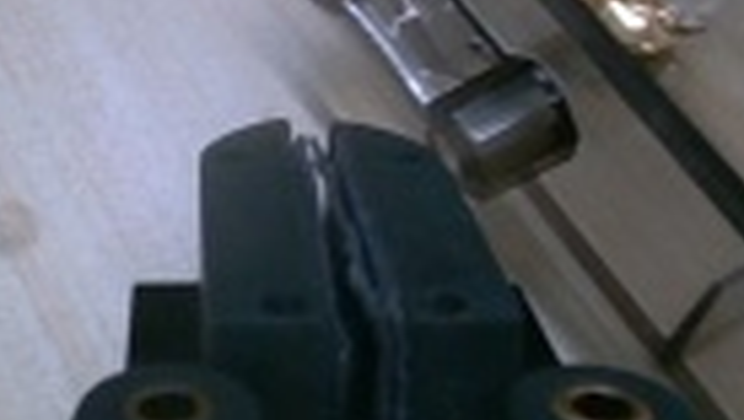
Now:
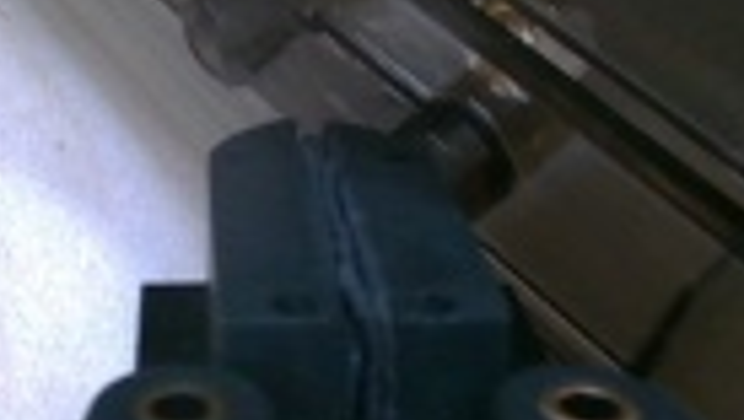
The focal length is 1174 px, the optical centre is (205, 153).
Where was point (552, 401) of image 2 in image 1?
on the gripper
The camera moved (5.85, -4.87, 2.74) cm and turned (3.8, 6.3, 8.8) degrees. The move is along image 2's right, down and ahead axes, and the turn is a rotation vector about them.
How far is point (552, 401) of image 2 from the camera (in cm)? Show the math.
Match in image 1: it moves with the camera, so can't triangulate
Depth by eye ≈ 7.0 cm
